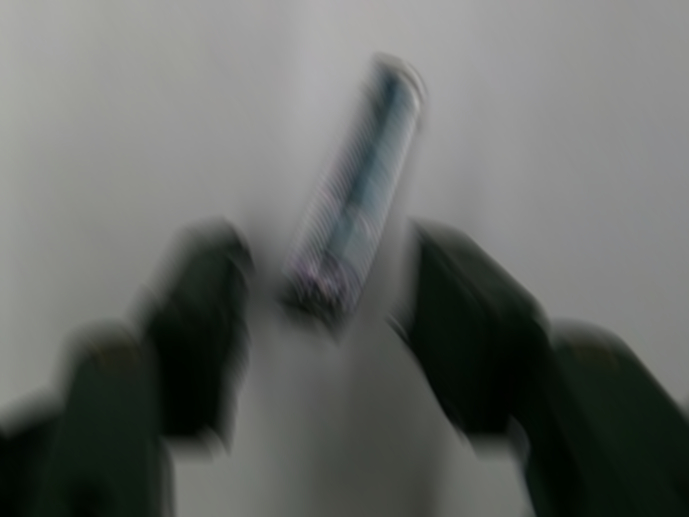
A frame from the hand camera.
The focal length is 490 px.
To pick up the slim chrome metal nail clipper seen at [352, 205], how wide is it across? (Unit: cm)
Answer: 1.0
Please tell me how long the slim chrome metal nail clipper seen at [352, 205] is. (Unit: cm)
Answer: 5.6
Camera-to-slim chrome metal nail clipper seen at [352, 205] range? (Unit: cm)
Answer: 10.1
